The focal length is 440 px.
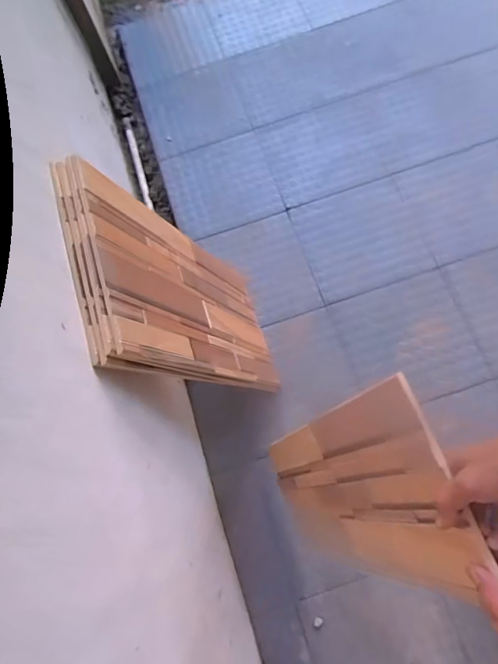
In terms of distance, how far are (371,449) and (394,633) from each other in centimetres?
63.9

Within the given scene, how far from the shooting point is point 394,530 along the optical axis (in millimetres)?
533

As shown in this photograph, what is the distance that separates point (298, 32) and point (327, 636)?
67.27 inches

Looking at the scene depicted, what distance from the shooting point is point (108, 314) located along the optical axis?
1.761 ft

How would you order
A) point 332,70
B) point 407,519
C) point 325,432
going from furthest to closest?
point 332,70, point 325,432, point 407,519

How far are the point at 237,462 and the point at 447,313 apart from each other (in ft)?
2.07

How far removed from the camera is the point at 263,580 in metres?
0.97

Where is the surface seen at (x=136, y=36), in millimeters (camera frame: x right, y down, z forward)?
(-381, -999, 1496)

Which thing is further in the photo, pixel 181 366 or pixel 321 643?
pixel 321 643

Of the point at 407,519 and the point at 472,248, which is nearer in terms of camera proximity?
the point at 407,519

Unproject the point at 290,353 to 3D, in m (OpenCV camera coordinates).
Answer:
(0.104, 0.054, 1.105)

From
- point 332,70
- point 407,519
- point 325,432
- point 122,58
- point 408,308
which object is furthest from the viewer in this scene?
point 122,58

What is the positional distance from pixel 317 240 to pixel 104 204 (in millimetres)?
692

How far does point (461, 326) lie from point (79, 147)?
1.11 m

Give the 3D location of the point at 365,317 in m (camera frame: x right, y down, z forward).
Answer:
(0.297, -0.037, 1.126)

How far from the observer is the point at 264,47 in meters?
1.46

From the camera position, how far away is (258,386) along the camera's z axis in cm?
94.9

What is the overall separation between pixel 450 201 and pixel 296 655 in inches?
45.35

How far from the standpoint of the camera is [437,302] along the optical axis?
1.11m

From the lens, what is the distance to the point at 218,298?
0.92m

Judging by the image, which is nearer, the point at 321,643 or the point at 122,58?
the point at 321,643

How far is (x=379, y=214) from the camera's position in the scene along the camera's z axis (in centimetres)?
120.8

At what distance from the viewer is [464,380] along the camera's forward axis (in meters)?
1.04
